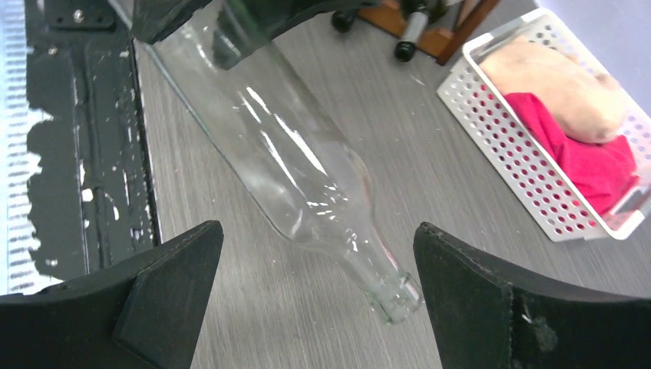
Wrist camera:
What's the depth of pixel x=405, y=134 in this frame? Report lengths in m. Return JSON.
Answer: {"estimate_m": 0.455}
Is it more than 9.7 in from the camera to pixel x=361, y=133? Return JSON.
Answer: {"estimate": true}
